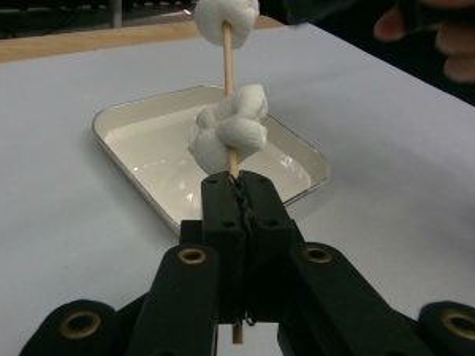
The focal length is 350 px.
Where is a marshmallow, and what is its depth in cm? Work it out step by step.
Location: (209, 16)
Edge pixels: (197, 24), (254, 24)
Size in the image = 254 - 197 = 57 px
Real size: about 2.9 cm
Distance from the camera = focal length * real size / size in the image = 350 * 2.9 / 57 = 17.8 cm
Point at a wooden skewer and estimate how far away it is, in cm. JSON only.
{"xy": [231, 152], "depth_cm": 12.4}
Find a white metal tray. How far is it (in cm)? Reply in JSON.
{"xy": [141, 127], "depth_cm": 29.6}
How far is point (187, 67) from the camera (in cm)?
39.7
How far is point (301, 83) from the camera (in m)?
0.42
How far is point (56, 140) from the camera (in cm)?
26.8
